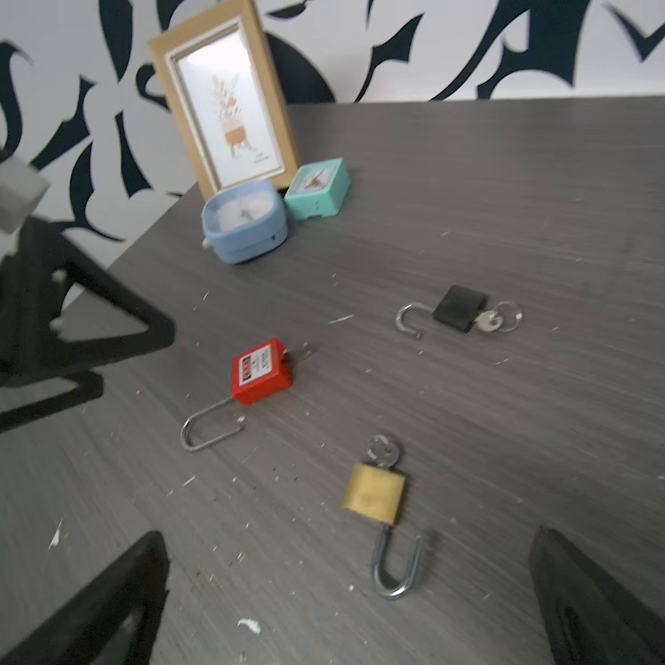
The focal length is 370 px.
In a left-to-right scan of the image, is the black padlock at (460, 308) met before or after the midpoint? Format: JSON
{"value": "after"}
If the gripper moves left in the camera's view, relative to the black padlock at (460, 308) is it heading toward it or away from it? Format: JSON
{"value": "away from it"}
